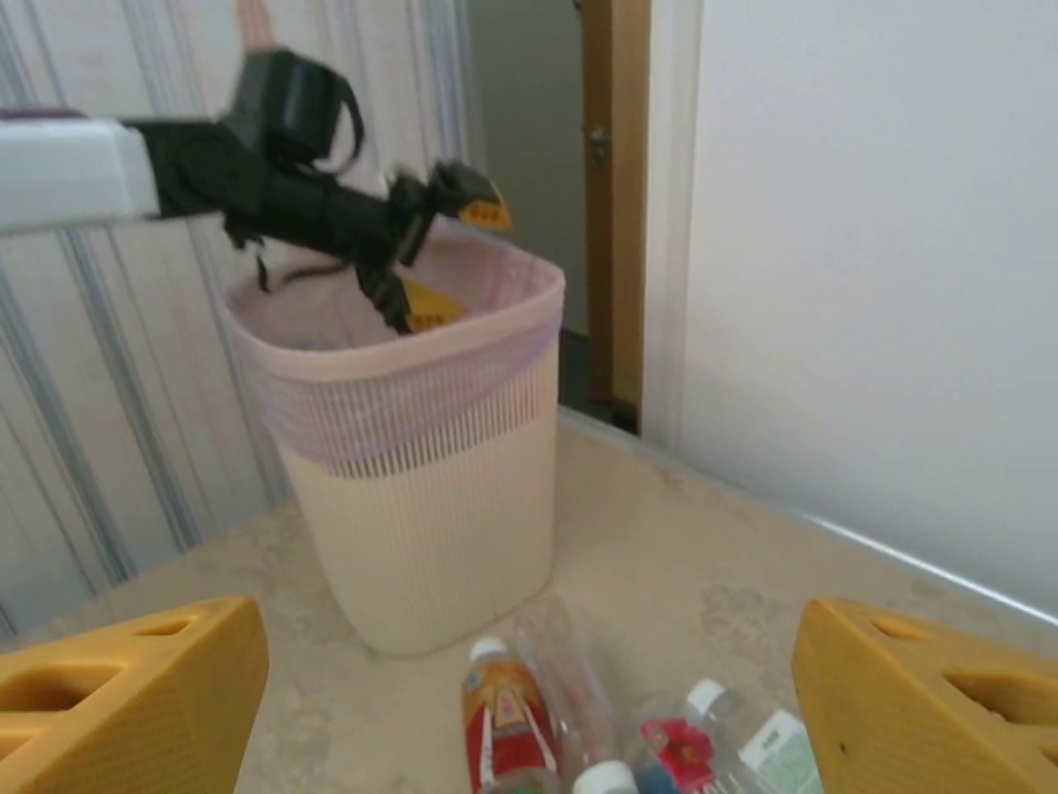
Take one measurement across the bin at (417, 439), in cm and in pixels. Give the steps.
Real size ~ 21.1 cm
Opposite edges: (291, 481), (555, 390)
Apparent size = sqrt((555 - 291)**2 + (481 - 390)**2) = 279 px
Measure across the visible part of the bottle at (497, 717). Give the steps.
Real size ~ 5.9 cm
Opposite edges: (463, 720), (547, 713)
Apparent size = sqrt((547 - 463)**2 + (720 - 713)**2) = 84 px
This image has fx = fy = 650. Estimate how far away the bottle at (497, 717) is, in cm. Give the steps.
Depth = focal length * real size / apparent size = 650 * 5.9 / 84 = 45.7 cm
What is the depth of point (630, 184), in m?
0.805
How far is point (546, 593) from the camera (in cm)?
62.4
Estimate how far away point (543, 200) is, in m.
2.597
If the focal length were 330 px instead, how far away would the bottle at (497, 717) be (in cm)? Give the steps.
Depth = focal length * real size / apparent size = 330 * 5.9 / 84 = 23.2 cm
